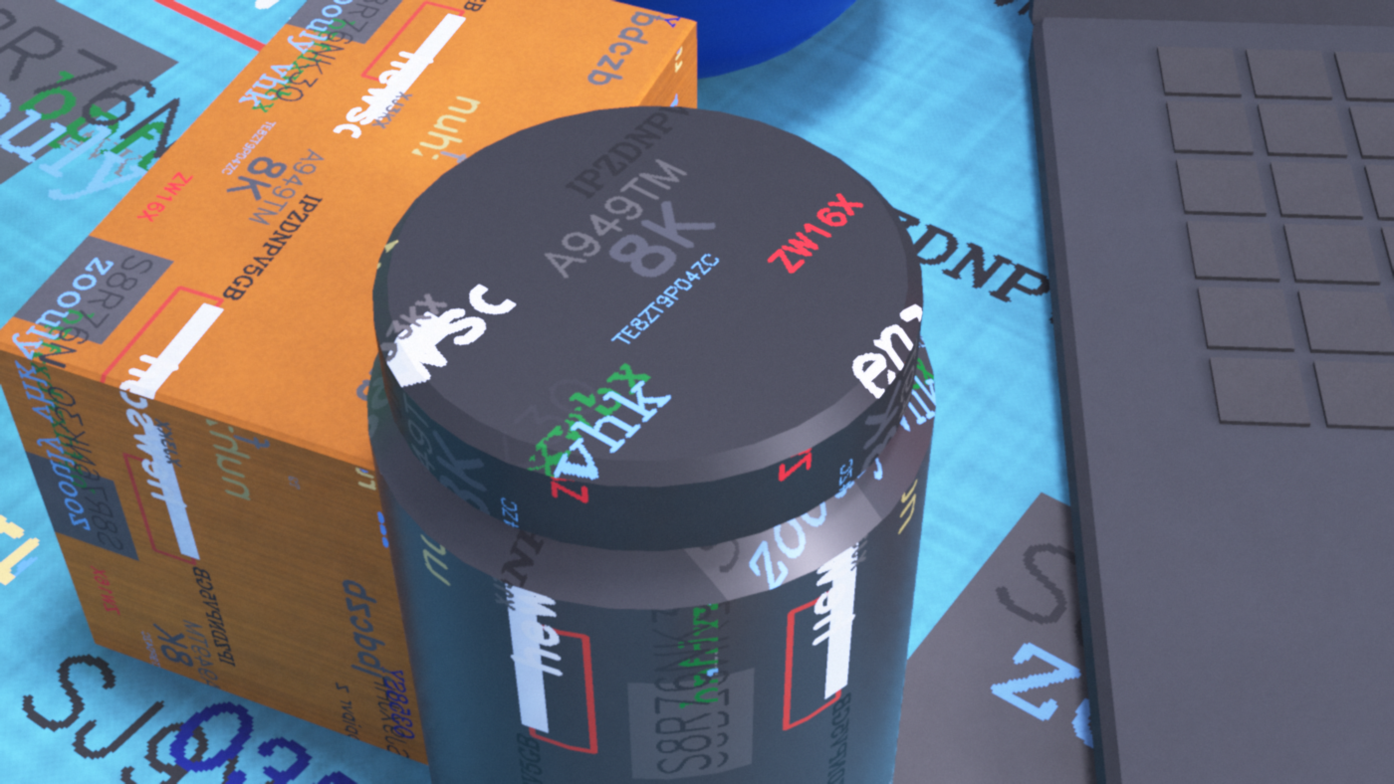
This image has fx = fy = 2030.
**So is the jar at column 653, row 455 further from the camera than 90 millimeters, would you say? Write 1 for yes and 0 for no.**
1

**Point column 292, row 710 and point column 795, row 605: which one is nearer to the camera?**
point column 795, row 605

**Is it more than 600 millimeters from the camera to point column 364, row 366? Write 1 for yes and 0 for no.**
0

